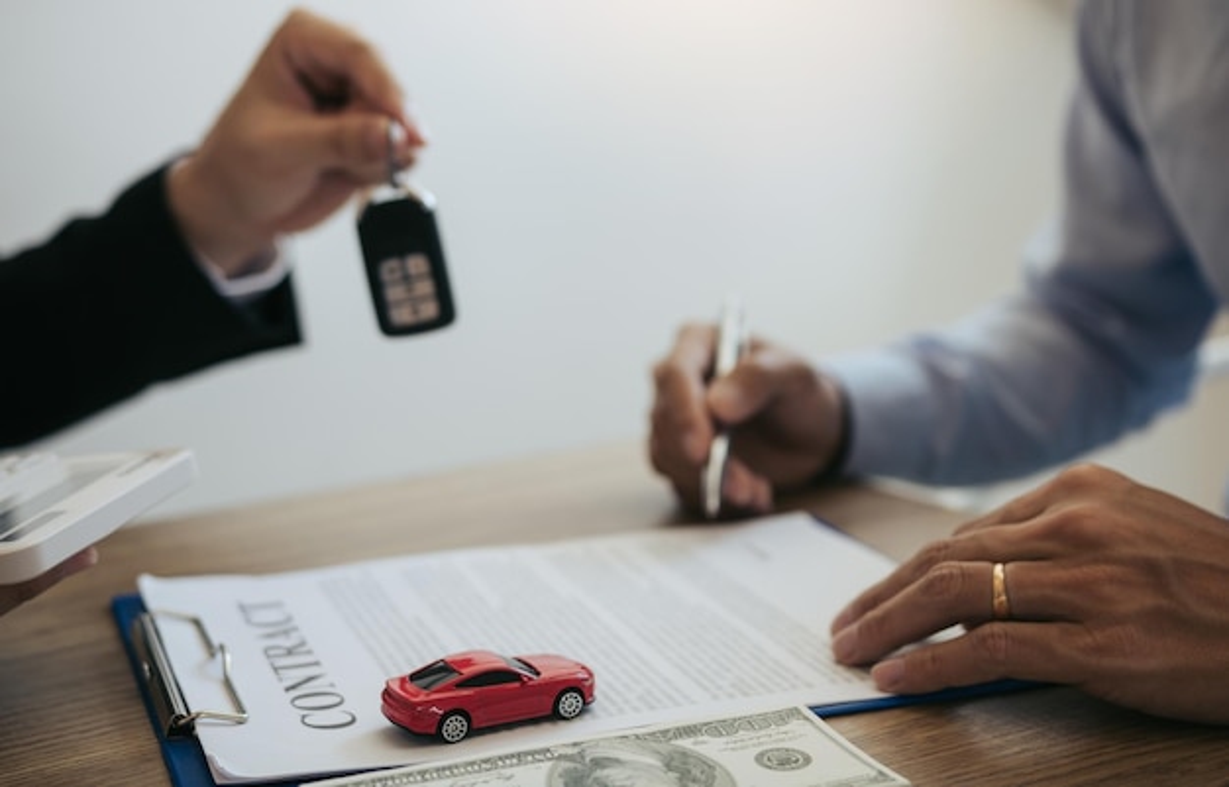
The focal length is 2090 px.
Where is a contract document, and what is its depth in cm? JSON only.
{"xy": [517, 603], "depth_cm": 85.0}
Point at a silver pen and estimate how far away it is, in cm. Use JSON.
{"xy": [723, 367], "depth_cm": 102.5}
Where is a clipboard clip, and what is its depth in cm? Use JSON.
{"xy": [167, 682], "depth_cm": 76.3}
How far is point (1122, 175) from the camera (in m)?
1.15
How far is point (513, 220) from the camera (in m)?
1.49
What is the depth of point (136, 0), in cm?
132.5
